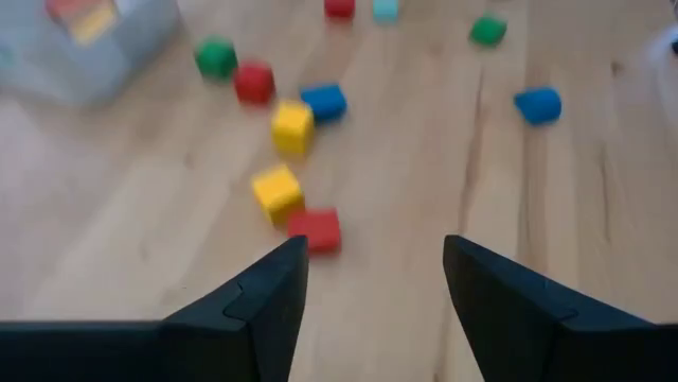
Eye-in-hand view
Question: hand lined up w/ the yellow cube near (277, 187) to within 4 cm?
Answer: No.

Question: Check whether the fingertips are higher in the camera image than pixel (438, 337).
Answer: Yes.

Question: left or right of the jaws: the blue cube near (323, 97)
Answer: Left.

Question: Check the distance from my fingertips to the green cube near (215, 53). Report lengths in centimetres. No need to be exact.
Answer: Approx. 31 cm.

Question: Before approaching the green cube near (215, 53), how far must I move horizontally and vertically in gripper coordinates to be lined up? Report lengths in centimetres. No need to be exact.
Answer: 14 cm left, then 7 cm up.

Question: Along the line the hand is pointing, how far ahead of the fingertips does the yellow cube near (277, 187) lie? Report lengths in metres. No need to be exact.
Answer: Approx. 0.15 m.

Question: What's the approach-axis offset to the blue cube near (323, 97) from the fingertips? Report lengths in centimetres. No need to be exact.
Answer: Approx. 24 cm.

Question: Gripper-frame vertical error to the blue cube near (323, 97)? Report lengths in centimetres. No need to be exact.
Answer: 3 cm up.

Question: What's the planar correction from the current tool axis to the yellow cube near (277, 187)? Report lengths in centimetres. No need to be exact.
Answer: 6 cm left, then 3 cm down.

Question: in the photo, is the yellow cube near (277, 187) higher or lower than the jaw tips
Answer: Higher.

